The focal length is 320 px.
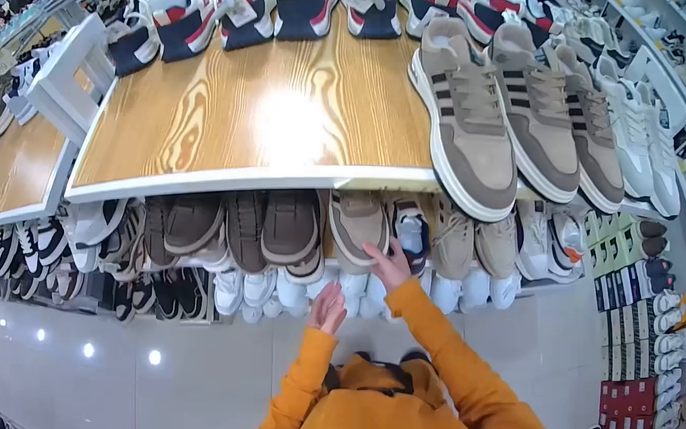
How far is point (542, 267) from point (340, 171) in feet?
1.917

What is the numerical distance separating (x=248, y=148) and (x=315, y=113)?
0.101 meters

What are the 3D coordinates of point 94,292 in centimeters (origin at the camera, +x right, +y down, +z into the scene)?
(-90.6, 25.9, 87.3)

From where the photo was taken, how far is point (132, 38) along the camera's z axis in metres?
0.437

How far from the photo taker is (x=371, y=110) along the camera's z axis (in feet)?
1.365

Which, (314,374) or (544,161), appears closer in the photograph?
(544,161)

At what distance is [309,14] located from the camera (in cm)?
44.9

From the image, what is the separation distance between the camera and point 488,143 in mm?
314

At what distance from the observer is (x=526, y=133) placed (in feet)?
1.143

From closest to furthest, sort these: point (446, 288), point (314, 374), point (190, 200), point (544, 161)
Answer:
point (544, 161) < point (314, 374) < point (190, 200) < point (446, 288)

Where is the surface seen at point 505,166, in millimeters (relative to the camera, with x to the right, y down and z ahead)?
(182, -58, 318)

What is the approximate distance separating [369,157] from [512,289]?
87.4 cm

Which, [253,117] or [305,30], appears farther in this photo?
[305,30]

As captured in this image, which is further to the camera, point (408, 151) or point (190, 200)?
point (190, 200)

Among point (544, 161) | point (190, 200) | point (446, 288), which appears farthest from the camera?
point (446, 288)

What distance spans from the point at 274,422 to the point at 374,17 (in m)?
0.655

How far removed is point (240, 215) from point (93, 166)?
0.297 metres

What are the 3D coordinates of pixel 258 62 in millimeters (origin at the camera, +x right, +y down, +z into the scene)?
(-128, -254, 465)

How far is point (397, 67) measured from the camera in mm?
449

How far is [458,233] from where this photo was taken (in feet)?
2.183

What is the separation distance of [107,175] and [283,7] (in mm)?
389

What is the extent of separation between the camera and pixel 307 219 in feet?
1.902

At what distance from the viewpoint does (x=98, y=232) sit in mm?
544
